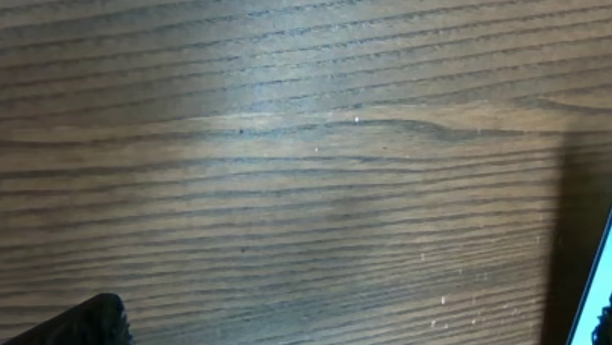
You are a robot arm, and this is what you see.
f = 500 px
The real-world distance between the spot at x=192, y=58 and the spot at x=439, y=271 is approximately 13 centimetres.
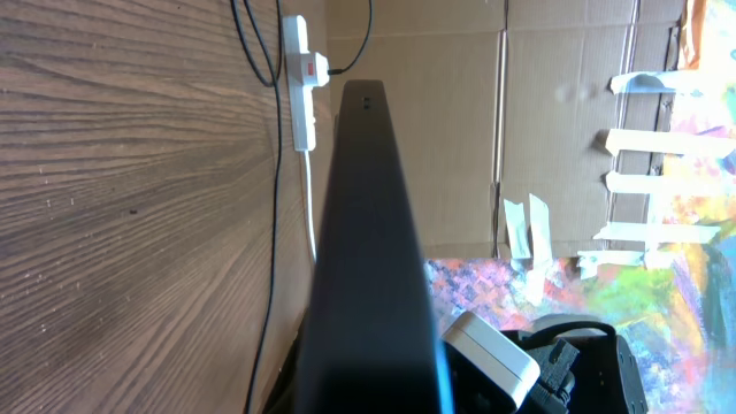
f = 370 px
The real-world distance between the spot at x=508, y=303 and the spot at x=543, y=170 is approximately 40 centimetres.
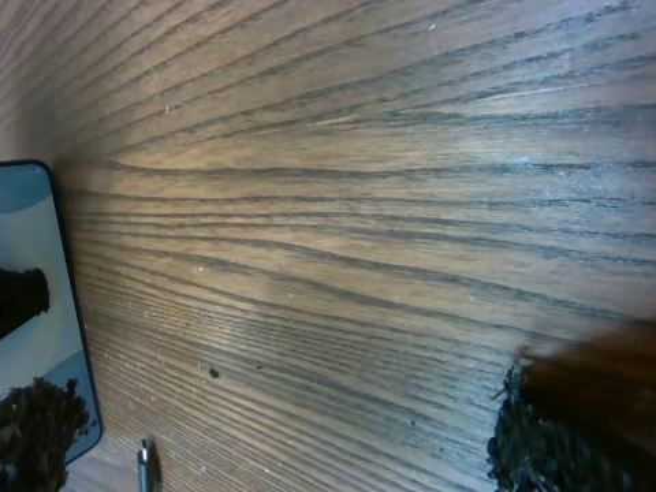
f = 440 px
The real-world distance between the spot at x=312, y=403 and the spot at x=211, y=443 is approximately 7 centimetres.
